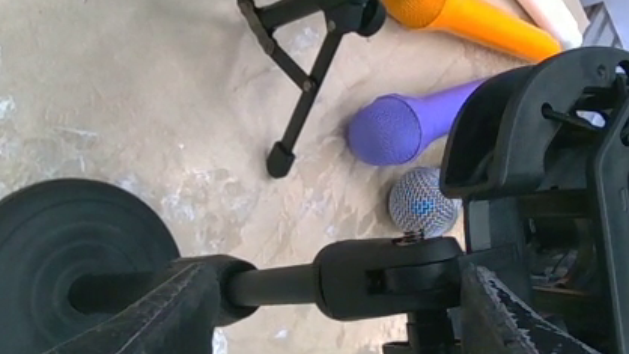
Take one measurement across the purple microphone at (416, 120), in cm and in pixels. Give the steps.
Physical size ≈ 3.8 cm
Edges: (413, 97), (422, 152)
Apparent size = sqrt((422 - 413)^2 + (152 - 97)^2) = 56 px
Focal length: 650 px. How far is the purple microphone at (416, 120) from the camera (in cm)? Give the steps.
Distance from the camera = focal length * physical size / apparent size = 650 * 3.8 / 56 = 44.1 cm
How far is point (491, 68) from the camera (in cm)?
58.5
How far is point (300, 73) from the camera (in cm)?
36.4
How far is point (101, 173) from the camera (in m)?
0.329
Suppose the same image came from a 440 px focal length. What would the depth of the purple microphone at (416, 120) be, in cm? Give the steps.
Distance from the camera = focal length * physical size / apparent size = 440 * 3.8 / 56 = 29.9 cm
